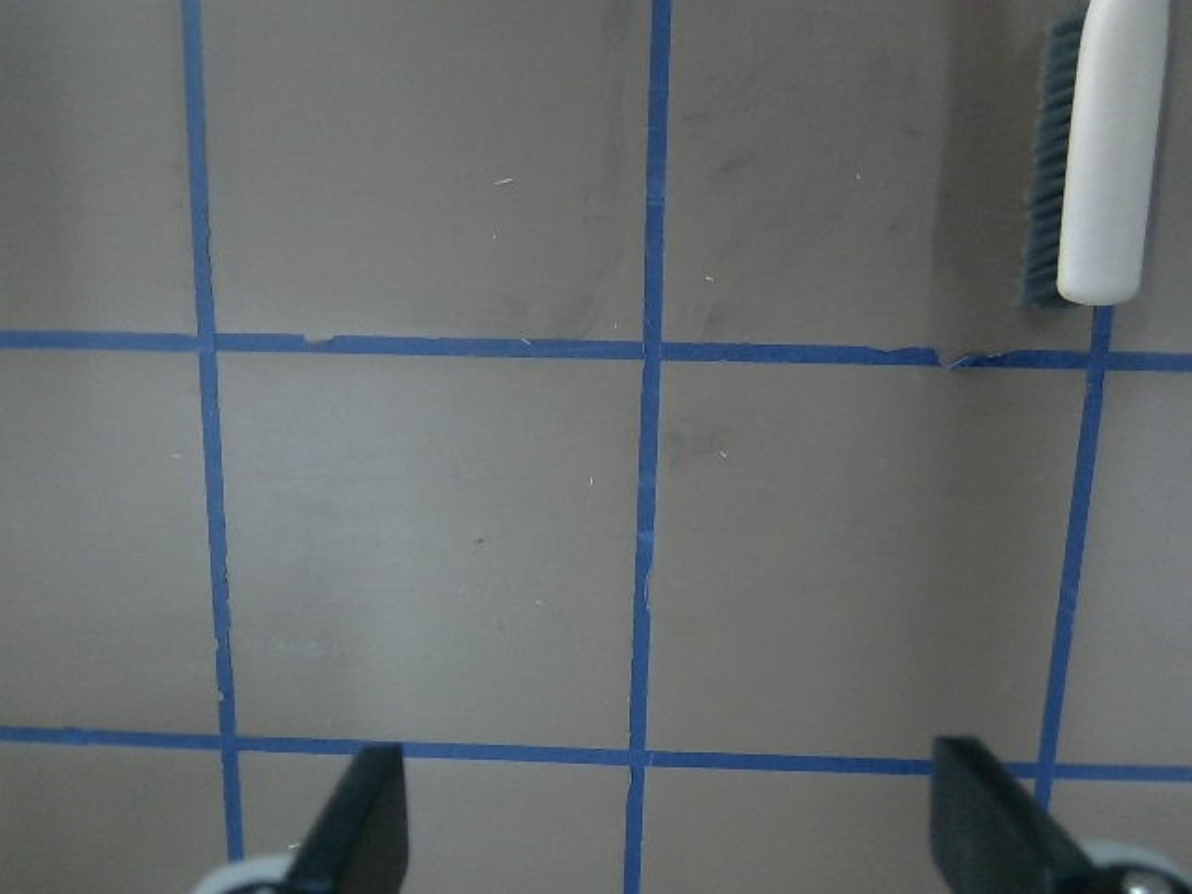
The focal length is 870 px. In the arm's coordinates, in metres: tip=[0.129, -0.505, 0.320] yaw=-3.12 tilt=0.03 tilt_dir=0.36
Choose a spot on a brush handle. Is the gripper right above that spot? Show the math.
Brush handle: pixel (1124, 41)
Spot straight below the gripper: (642, 487)
Offset right in the image ≈ 0.214 m
Offset up in the image ≈ 0.206 m
Image right, in the arm's axes = (cos(yaw), sin(yaw)) = (cos(-3.12), sin(-3.12)) = (-1.000, -0.022)
Image up, in the arm's axes = (-sin(yaw), cos(yaw)) = (0.022, -1.000)
Move = offset right * image right + offset up * image up = 0.214 * (-1.000, -0.022) + 0.206 * (0.022, -1.000) = (-0.209, -0.211) m
New position = tip + move = (0.129, -0.505) + (-0.209, -0.211) = (-0.080, -0.716) m
Length of the move = sqrt((-0.209)^2 + (-0.211)^2) = 0.297 m
Lined up (within 0.02 m)? 0.297 >= 0.02, so no
